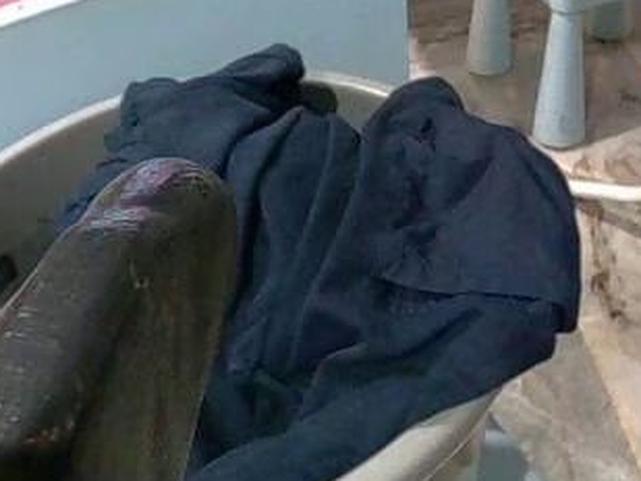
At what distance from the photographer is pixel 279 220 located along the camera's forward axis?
346 millimetres

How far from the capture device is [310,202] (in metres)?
0.357

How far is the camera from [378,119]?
41.6 centimetres

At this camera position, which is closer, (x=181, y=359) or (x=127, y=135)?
(x=181, y=359)

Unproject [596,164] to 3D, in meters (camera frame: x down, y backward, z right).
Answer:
(-0.117, -1.264, 0.427)

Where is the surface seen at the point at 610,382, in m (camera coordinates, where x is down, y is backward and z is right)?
(0.171, -1.002, 0.350)

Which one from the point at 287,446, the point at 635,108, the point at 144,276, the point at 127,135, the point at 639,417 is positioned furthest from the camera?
the point at 635,108

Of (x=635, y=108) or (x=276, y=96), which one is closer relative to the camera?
(x=276, y=96)

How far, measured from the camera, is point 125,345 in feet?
0.229

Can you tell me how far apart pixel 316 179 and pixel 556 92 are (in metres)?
0.988

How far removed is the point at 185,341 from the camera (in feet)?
0.291

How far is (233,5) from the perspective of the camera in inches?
21.48

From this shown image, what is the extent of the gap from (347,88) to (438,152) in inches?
4.45

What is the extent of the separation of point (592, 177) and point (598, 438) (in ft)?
1.456

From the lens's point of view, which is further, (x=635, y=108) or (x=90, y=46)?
(x=635, y=108)

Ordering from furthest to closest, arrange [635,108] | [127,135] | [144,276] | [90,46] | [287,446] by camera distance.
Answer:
[635,108]
[90,46]
[127,135]
[287,446]
[144,276]

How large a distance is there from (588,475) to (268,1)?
0.653 meters

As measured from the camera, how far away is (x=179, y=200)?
9.2 centimetres

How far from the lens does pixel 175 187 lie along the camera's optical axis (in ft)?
0.307

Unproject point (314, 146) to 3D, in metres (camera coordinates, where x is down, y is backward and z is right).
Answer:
(-0.042, -0.374, -0.003)

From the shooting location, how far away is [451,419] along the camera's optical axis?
0.306 metres

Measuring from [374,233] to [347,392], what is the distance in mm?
70

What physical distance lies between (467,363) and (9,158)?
30.7cm
